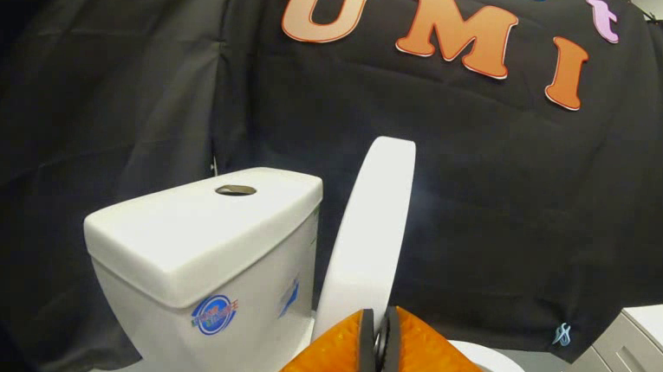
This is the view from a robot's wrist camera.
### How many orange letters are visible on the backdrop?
Three orange letters.

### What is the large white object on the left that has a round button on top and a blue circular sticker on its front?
It is a toilet tank.

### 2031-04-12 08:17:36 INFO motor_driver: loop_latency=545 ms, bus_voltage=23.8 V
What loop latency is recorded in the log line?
The recorded loop latency is 545 ms.

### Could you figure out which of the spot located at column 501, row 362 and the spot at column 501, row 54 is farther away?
The spot at column 501, row 54.

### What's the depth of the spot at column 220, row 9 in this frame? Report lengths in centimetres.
85.3 centimeters.

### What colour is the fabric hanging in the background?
The fabric in the background is black.

